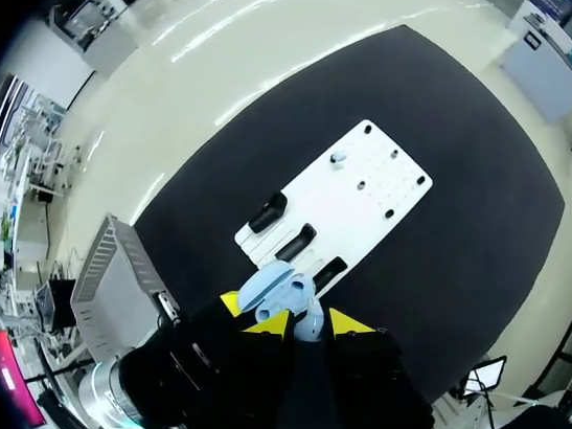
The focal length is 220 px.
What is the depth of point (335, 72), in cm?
36.3
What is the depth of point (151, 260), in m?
0.344
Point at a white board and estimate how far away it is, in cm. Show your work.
Location: (344, 208)
Endpoints: (299, 174), (371, 250)
Size in pixels = √((371 - 299)² + (250 - 174)²) = 105 px
Actual size ≈ 15.9 cm
Depth = focal length · actual size / size in pixels = 220 · 15.9 / 105 = 33.3 cm
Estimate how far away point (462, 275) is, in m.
0.313
